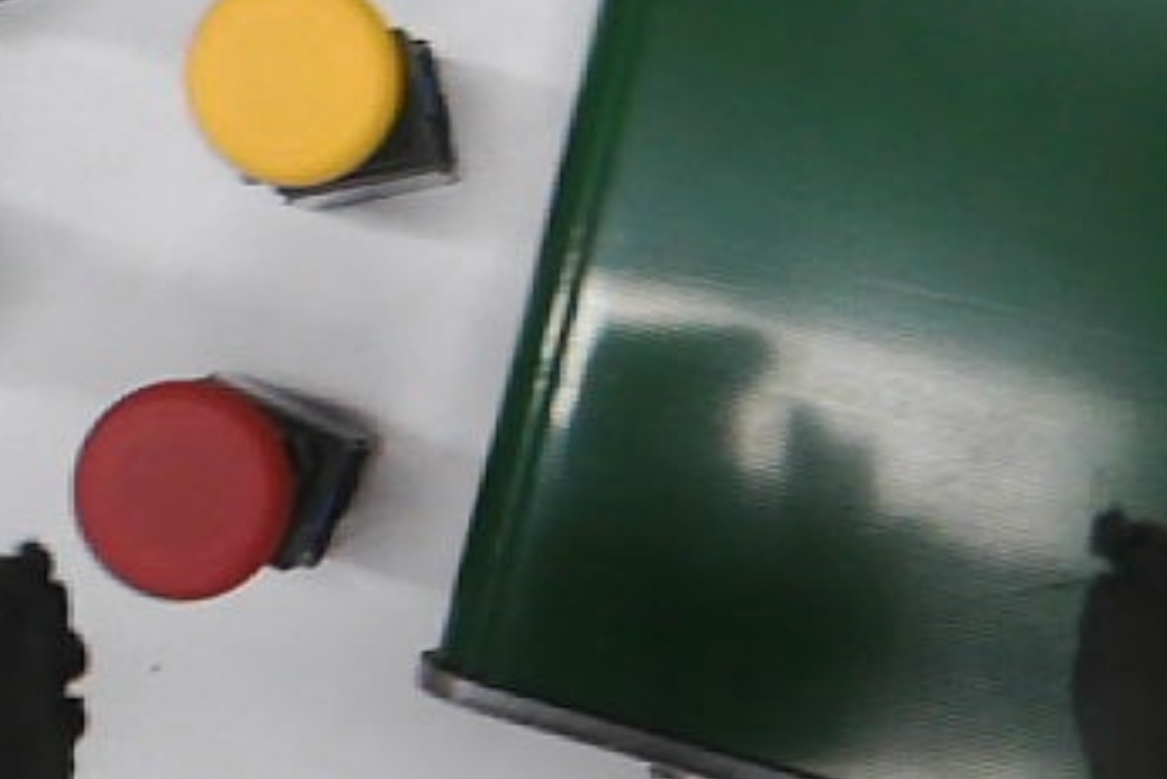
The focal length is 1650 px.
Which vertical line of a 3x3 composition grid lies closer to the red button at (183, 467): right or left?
left
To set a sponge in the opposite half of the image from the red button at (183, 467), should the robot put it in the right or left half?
right
